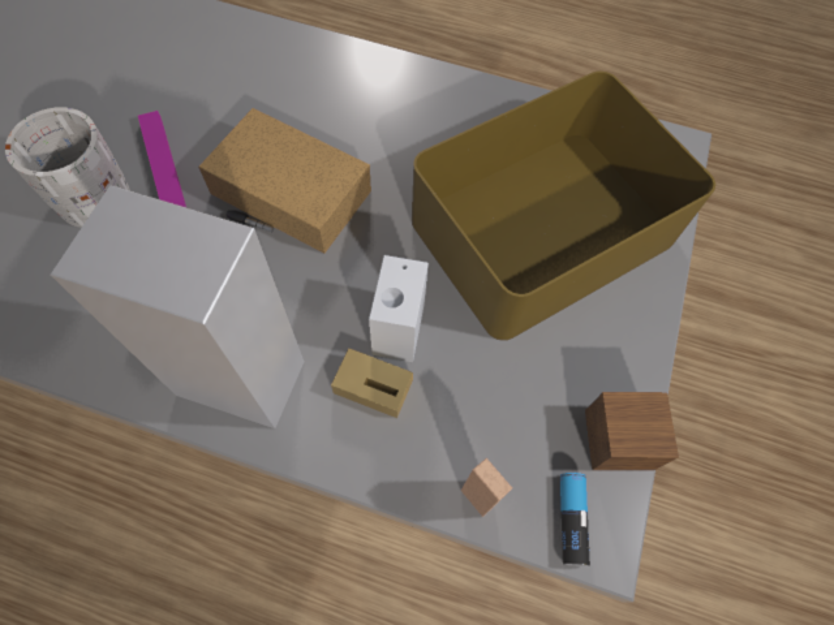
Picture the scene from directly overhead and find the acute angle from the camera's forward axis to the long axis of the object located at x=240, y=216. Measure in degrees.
Around 72°
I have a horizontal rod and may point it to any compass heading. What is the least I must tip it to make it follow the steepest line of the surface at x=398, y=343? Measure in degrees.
Around 90°
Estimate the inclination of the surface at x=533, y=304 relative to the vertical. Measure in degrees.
Around 0°
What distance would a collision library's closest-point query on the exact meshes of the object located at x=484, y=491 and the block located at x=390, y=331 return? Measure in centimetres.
Around 12 cm
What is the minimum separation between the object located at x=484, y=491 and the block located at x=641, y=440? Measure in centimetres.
Around 9 cm
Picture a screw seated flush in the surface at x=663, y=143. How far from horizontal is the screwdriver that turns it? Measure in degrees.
Around 0°
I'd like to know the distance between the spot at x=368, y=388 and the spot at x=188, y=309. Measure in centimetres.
Around 22 cm
